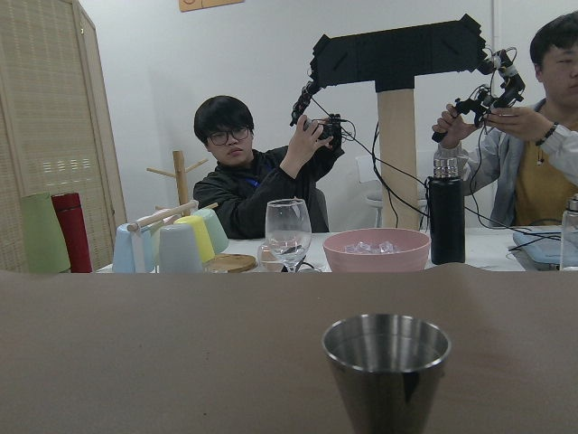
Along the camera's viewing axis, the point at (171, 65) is 101in out.
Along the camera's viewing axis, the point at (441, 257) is 35in out.
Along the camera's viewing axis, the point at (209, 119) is 53in out.
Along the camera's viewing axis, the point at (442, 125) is 47in out.
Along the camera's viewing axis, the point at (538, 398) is 12in out.
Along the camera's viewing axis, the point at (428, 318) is 17in out.
